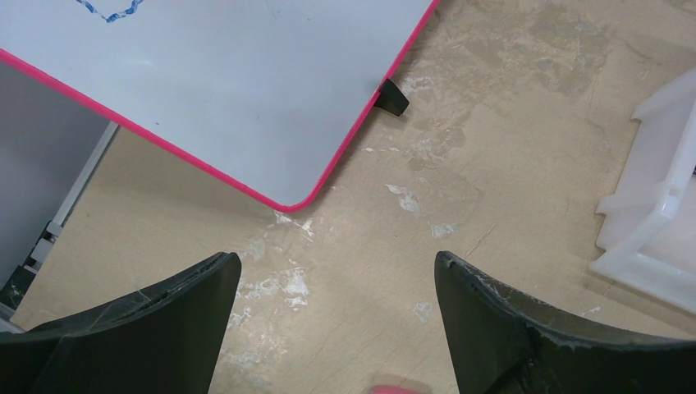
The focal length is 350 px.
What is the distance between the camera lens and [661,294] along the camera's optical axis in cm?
25.2

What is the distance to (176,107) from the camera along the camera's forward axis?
0.228 m

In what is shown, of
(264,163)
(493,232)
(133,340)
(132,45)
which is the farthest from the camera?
(493,232)

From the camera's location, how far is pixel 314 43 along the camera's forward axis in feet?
0.862

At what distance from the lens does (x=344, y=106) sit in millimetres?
290

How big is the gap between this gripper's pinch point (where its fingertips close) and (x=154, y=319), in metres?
0.076

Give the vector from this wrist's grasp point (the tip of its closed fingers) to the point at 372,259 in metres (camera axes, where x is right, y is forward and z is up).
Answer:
(0.024, 0.157, -0.026)

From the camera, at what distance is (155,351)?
85mm

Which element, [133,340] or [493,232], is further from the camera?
[493,232]

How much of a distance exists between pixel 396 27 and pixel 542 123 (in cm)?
15.2

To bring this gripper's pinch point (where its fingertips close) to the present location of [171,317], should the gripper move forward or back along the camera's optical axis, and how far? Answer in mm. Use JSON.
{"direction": "back", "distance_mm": 56}

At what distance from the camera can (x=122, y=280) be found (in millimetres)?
324

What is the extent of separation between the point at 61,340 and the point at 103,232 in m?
0.334

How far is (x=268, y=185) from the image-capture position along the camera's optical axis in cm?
27.5

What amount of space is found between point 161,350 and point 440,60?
0.321 meters

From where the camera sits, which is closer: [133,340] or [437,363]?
[133,340]

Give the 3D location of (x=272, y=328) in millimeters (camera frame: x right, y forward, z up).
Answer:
(-70, 304, -111)

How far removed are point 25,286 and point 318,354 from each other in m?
0.303

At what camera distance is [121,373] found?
0.072 meters

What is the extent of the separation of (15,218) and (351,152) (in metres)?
0.335

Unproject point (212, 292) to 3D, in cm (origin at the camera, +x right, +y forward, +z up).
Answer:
(-4.8, 12.0, -3.1)

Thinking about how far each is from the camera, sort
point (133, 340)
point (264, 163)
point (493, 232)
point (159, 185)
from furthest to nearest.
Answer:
point (159, 185), point (493, 232), point (264, 163), point (133, 340)

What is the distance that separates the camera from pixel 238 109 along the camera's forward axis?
0.813 ft

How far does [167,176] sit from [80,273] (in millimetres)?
122

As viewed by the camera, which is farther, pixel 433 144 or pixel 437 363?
pixel 433 144

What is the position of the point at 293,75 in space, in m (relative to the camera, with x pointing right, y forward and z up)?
(-0.044, 0.261, 0.093)

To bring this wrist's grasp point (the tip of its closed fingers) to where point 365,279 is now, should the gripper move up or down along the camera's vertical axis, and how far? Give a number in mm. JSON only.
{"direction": "down", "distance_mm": 43}
